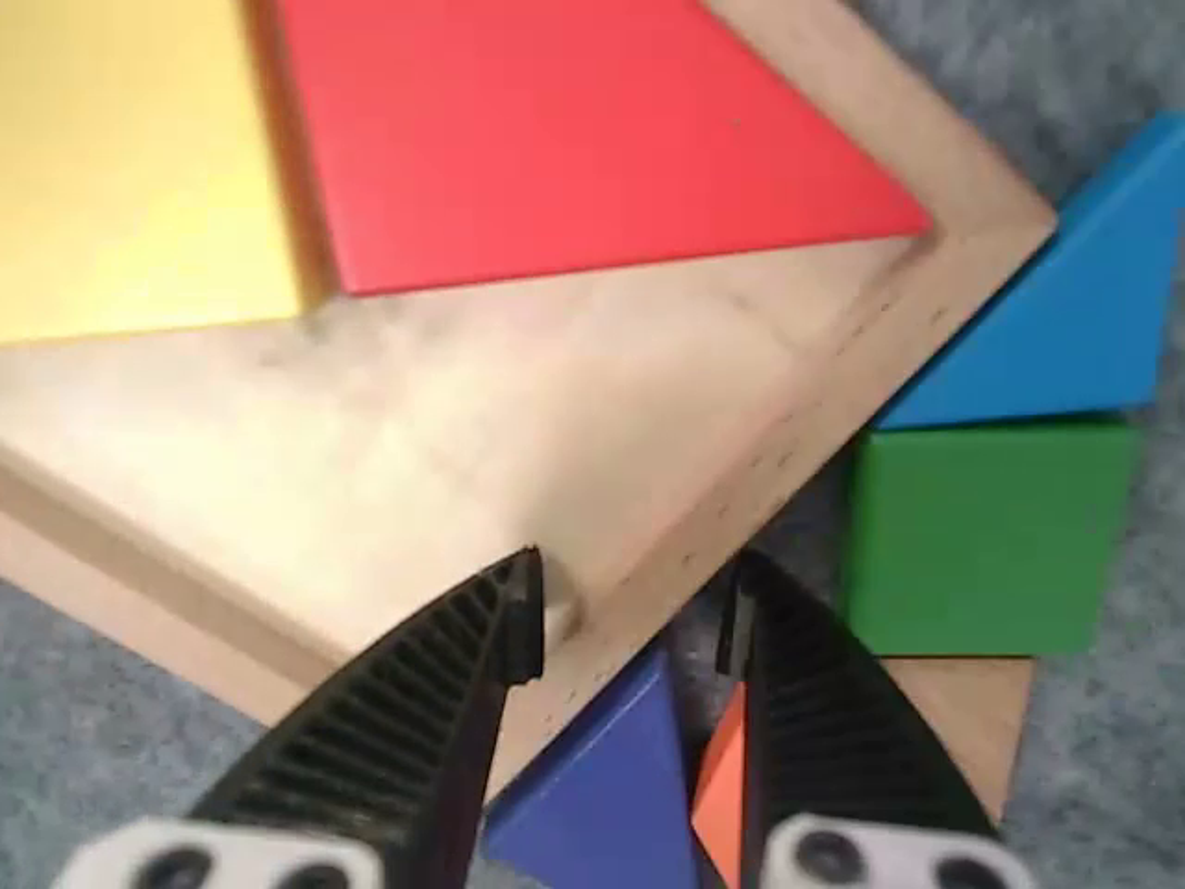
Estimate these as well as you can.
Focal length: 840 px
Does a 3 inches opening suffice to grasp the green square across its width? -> Yes
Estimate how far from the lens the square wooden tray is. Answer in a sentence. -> From where the picture was taken, the square wooden tray is about 4.8 inches away.
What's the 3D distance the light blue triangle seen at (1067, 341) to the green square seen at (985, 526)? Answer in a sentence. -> Going straight from the light blue triangle seen at (1067, 341) to the green square seen at (985, 526) covers 1.0 inches.
